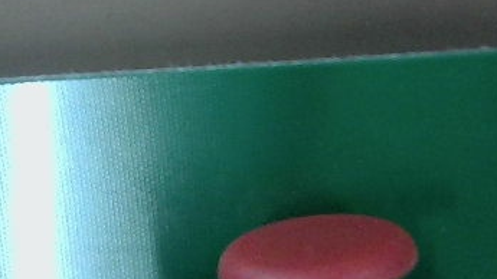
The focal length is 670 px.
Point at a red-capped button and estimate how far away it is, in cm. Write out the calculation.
Location: (310, 268)
Edges: (220, 278), (417, 255)
Apparent size = sqrt((417 - 220)^2 + (278 - 255)^2) = 198 px
True size: about 4.0 cm
Depth = focal length * true size / apparent size = 670 * 4.0 / 198 = 13.5 cm
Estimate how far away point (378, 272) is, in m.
0.13
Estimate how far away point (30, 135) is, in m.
0.15
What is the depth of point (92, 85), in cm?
15.0
